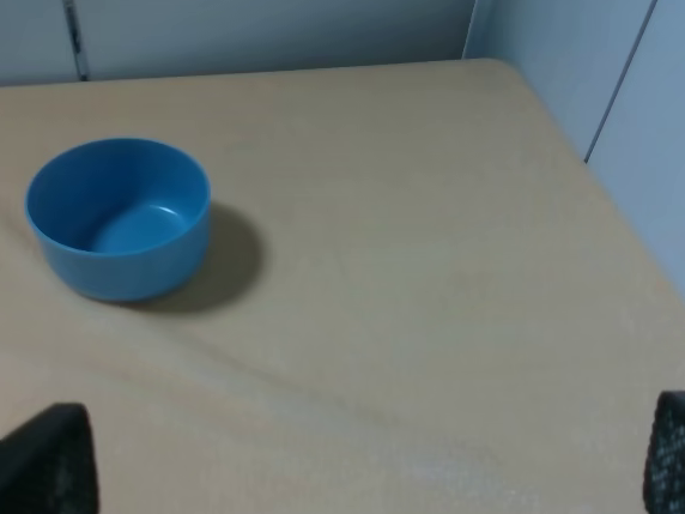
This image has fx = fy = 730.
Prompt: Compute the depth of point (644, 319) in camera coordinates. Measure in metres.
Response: About 0.506 m.

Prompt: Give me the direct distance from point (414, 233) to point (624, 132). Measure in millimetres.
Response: 183 mm

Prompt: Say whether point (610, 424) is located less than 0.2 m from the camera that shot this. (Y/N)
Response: N.

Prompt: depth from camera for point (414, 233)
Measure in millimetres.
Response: It's roughly 545 mm from the lens.

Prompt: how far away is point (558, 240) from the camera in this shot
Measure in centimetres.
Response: Looks like 55.4 cm.

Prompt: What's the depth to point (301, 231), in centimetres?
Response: Close to 53.6 cm.

